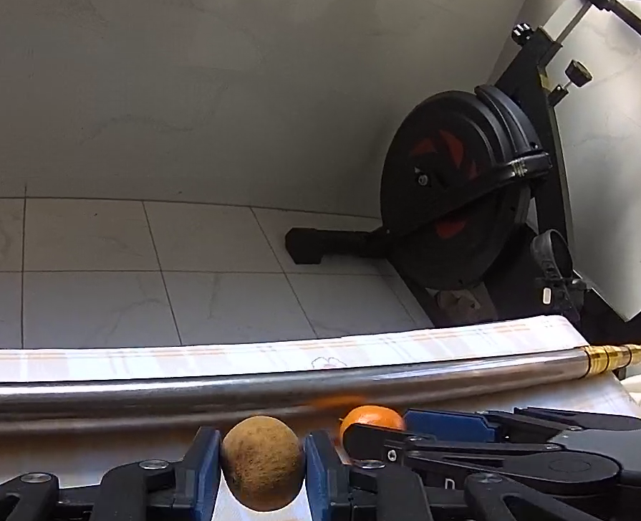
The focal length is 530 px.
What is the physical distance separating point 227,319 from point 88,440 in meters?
0.86

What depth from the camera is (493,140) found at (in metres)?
1.08

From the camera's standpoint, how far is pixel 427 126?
1.25 meters

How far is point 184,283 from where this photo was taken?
112.6 cm

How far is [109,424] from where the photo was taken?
8.88 inches

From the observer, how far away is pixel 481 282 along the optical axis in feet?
3.83

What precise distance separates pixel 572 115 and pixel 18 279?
1.32 meters

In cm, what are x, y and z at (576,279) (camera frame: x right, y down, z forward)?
(38.0, 2.1, 73.3)

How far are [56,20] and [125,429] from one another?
1027 millimetres

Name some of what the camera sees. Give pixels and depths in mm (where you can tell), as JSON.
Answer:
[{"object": "exercise bike", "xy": [470, 188], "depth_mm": 1107}, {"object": "brown fruit", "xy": [261, 462], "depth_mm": 118}, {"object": "orange", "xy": [370, 421]}, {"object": "steel rail", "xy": [55, 392], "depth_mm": 212}]

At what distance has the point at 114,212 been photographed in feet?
4.07

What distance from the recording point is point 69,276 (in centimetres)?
101.7

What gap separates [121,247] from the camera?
1.14m

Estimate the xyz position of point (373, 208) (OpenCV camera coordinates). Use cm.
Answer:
(15.9, -15.6, 159.7)

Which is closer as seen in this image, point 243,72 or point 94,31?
point 94,31

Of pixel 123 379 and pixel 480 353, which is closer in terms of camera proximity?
pixel 123 379

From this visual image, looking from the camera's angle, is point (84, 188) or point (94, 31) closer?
point (94, 31)

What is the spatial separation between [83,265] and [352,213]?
0.81 meters
